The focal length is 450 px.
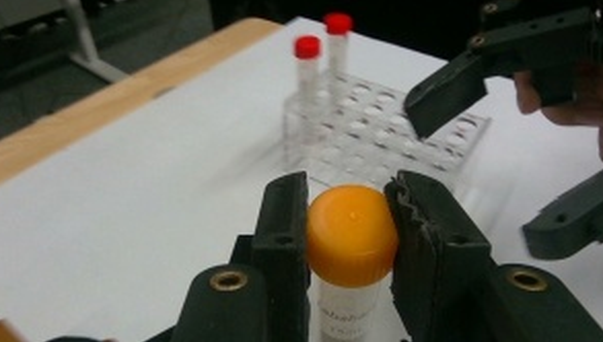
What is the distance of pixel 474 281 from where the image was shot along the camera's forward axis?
0.07m

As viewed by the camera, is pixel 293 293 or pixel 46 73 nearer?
pixel 293 293

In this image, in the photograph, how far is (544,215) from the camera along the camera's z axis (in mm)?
147

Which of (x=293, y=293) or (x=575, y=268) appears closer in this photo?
(x=293, y=293)

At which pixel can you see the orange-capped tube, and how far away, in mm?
[348,289], 89 mm

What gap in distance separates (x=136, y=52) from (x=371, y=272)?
205.0 centimetres

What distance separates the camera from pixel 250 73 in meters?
0.56

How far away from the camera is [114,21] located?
2.19 metres

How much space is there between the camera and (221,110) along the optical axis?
1.648ft

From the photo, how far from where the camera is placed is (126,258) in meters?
0.34

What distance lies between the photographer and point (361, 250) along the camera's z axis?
82 mm

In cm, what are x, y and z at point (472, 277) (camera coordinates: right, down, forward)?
(2.8, 1.7, 7.1)

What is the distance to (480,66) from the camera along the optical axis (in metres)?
0.21

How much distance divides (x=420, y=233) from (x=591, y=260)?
13.33 inches

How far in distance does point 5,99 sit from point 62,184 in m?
1.56

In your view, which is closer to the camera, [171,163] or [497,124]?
[171,163]

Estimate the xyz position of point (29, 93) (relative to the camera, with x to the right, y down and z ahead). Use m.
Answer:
(-1.009, -0.285, 1.686)

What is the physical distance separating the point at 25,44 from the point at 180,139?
1934 mm
